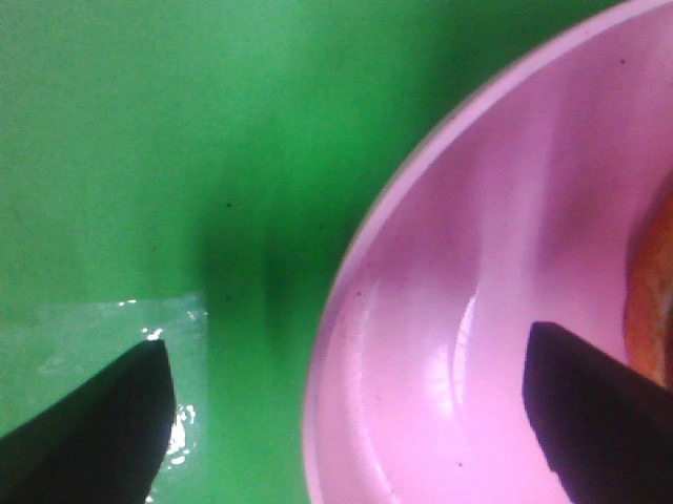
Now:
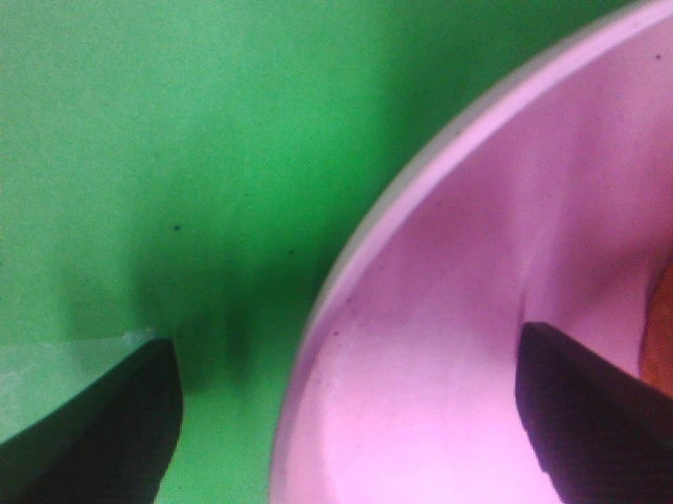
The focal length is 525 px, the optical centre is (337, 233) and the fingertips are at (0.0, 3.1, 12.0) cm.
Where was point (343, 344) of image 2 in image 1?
[365, 304]
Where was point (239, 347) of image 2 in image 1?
[276, 307]
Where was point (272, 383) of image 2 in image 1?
[304, 340]
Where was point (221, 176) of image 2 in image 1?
[265, 163]
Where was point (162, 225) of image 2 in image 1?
[216, 203]
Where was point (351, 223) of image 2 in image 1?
[368, 201]
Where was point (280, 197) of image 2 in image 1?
[313, 180]
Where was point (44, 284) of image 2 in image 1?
[118, 251]
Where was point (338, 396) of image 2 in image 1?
[360, 350]
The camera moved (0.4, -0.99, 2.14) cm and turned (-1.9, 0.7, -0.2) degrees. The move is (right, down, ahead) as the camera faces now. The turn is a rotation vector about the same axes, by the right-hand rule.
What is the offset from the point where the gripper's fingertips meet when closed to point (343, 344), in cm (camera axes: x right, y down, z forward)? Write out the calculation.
Same point in image 1: (365, 304)
Lens distortion: small
With the camera's turn undone = (365, 304) rotated by (1.9, -0.7, 0.2) degrees = (358, 286)
Parallax in y = 286 − 344 = -58 px
Pixels from centre = 286 − 233 = 53 px
Depth = (focal length × move down − pixels from centre × move ahead) / parallax = (525 × (-0.99) − 53 × 2.14) / (-58) = (-519.75 − 113.42) / (-58) = -633.17 / (-58) = 10.9 cm
Right of the camera = (x − centre x) × depth / focal length = (343 − 337) × 10.9 / 525 = 0.1 cm
Down from the camera = (y − centre y) × depth / focal length = (344 − 233) × 10.9 / 525 = 2.3 cm
From the fingertips = (right, down, depth) − fingertips = (0.1, 2.3, 10.9) − (0.0, 3.1, 12.0) = (0.1, -0.8, -1.1) cm
Would closing now pinch that exact spot? maybe
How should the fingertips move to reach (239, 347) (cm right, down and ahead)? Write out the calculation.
Same point in image 1: (276, 307)
Lens distortion: small
With the camera's turn undone = (276, 307) rotated by (1.9, -0.7, 0.2) degrees = (270, 289)
Parallax in y = 289 − 347 = -58 px
Pixels from centre = 289 − 233 = 56 px
Depth = (focal length × move down − pixels from centre × move ahead) / parallax = (525 × (-0.99) − 56 × 2.14) / (-58) = (-519.75 − 119.84) / (-58) = -639.59 / (-58) = 11.0 cm
Right of the camera = (x − centre x) × depth / focal length = (239 − 337) × 11.0 / 525 = -2.1 cm
Down from the camera = (y − centre y) × depth / focal length = (347 − 233) × 11.0 / 525 = 2.4 cm
From the fingertips = (right, down, depth) − fingertips = (-2.1, 2.4, 11.0) − (0.0, 3.1, 12.0) = (-2.1, -0.7, -1.0) cm
Would closing now pinch that exact spot? maybe
